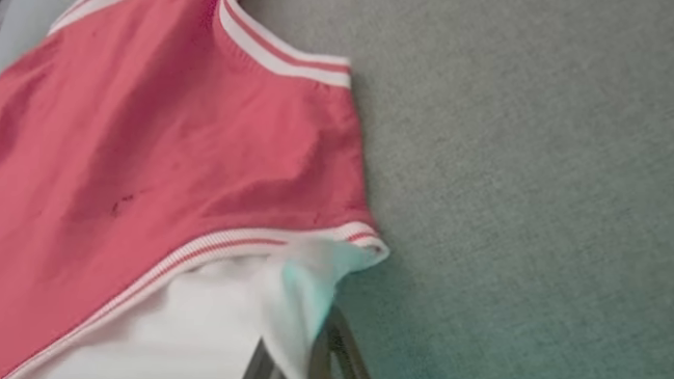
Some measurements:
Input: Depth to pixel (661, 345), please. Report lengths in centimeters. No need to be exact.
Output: 13 cm
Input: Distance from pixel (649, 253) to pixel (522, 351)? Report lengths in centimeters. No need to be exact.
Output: 4 cm
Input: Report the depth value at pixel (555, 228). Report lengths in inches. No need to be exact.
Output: 6 in
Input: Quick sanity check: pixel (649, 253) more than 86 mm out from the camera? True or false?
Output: true
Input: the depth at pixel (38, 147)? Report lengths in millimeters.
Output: 296 mm
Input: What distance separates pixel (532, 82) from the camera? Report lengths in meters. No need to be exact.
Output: 0.19 m
